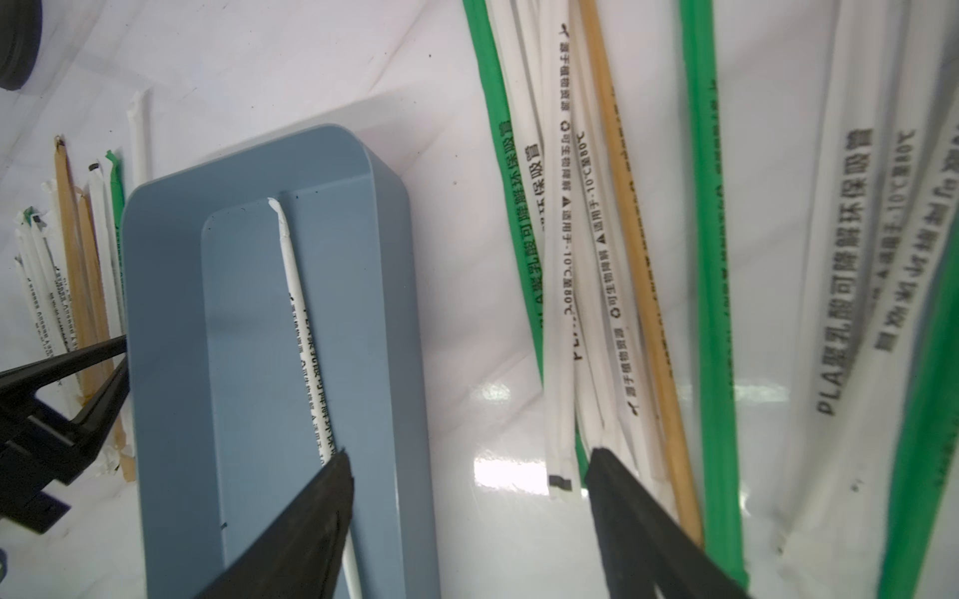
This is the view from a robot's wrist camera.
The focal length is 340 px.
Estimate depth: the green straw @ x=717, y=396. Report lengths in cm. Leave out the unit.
12.9

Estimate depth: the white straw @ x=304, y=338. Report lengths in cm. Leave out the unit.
19.7

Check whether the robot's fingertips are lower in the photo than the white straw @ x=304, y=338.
yes

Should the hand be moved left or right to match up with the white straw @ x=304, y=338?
left

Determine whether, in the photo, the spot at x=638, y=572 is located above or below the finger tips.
below

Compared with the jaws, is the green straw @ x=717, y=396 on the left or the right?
right

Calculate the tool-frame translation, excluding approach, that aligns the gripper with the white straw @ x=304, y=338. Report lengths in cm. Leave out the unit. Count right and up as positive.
[-9.9, -2.2]

